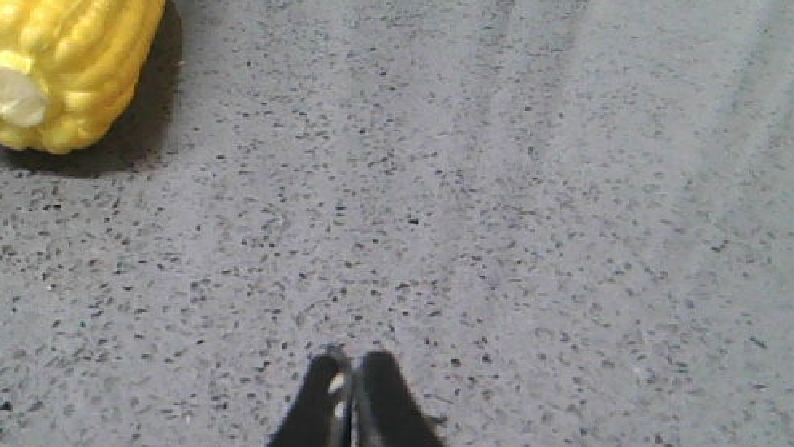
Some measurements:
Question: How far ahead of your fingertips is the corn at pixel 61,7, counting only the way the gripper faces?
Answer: 0.102 meters

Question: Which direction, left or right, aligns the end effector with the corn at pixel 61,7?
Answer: left

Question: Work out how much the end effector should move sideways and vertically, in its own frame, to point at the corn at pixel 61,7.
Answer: 0.072 meters left, then 0.046 meters up

